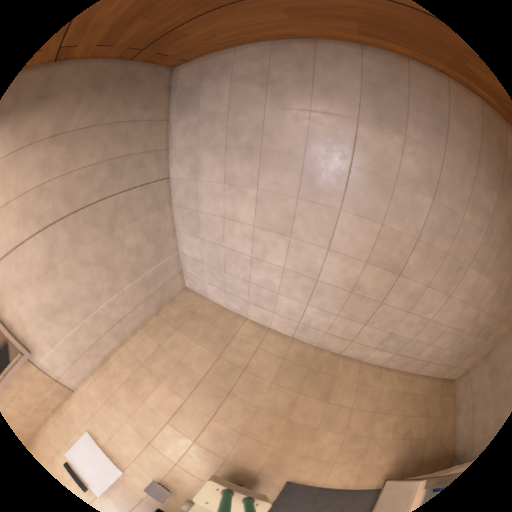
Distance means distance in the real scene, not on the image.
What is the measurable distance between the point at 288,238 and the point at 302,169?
0.519 metres

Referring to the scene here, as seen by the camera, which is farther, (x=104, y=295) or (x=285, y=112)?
(x=104, y=295)

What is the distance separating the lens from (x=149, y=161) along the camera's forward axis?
4.223 ft

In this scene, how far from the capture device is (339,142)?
84.9cm

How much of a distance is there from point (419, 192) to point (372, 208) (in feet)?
1.156

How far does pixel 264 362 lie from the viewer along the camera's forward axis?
1.627m

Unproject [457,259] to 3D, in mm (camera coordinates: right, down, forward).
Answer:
(1463, 25, 717)

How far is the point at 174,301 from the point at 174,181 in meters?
1.495

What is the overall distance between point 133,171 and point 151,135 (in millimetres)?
370

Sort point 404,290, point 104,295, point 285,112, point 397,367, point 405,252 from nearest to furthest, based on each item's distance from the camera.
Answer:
point 285,112 → point 405,252 → point 404,290 → point 104,295 → point 397,367

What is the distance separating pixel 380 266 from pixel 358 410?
1.463 meters

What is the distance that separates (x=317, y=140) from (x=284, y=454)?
7.744 ft

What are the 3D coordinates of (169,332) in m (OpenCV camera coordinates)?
(-0.991, 0.877, 1.781)

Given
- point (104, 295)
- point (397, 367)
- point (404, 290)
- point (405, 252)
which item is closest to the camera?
point (405, 252)

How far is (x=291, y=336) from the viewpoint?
74.78 inches

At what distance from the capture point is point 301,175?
106.5 cm

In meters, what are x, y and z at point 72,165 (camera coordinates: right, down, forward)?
(-1.278, -0.630, 0.668)

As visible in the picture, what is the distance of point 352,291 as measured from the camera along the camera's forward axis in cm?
128.6

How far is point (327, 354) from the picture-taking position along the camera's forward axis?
170.9cm

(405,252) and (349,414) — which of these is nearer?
(405,252)

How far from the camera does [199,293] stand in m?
2.334

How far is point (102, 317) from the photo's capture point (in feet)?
4.074

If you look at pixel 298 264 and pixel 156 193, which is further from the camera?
pixel 156 193
